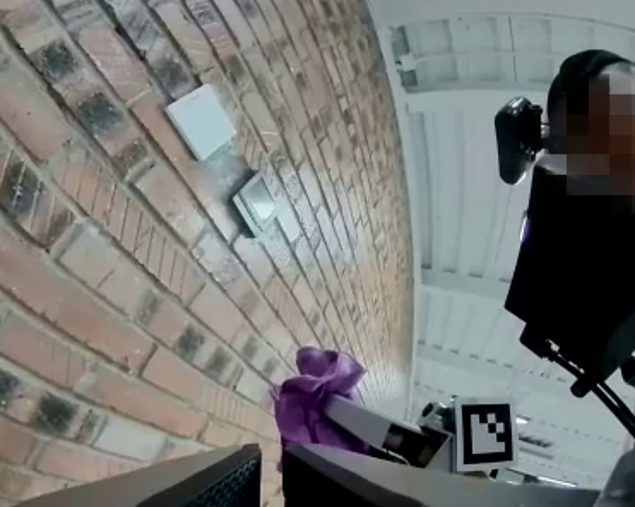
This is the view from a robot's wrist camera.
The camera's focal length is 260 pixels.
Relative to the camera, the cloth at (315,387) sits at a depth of 24.0 cm.
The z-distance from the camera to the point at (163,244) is 30.3 cm.
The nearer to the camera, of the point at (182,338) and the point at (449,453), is the point at (449,453).
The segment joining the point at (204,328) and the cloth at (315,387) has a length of 21.8 cm.
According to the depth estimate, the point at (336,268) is 74.7 cm from the camera.
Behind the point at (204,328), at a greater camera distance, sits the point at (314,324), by 30.1 cm.
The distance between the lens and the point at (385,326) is 135.1 cm.
